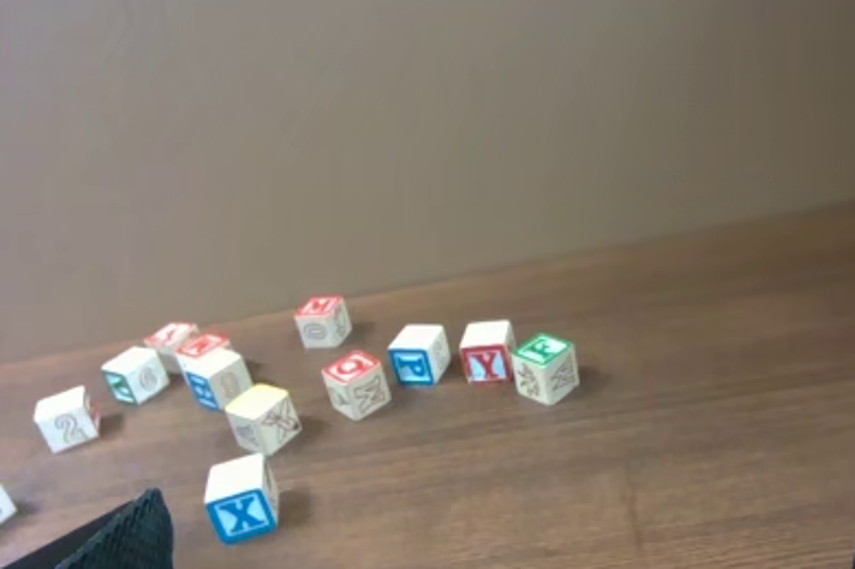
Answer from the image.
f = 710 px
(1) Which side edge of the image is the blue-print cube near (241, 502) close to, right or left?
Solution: left
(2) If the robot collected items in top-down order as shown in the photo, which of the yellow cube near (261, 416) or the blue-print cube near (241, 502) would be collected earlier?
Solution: the yellow cube
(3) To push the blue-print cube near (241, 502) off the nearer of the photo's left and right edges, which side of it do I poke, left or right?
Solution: right
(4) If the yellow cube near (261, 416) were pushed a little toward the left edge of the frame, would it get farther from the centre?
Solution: yes
